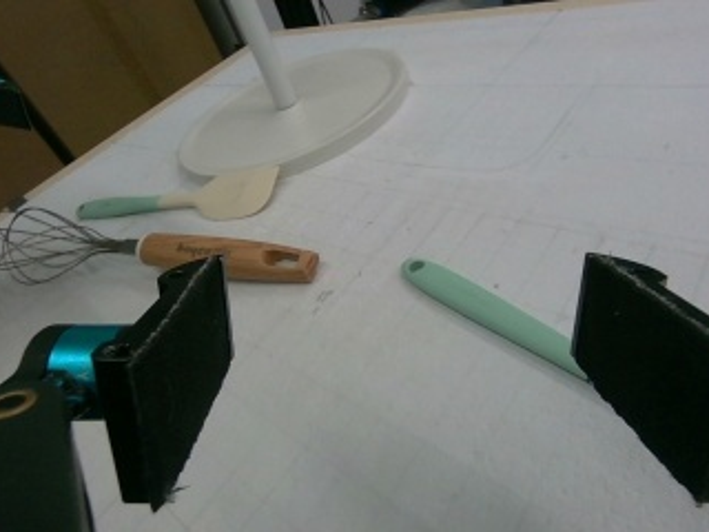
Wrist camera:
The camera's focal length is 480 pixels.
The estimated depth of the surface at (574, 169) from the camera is 249 millimeters.
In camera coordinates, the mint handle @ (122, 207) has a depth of 385 millimeters.
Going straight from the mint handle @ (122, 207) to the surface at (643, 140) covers 363 millimeters.
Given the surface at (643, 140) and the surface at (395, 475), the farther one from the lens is the surface at (643, 140).
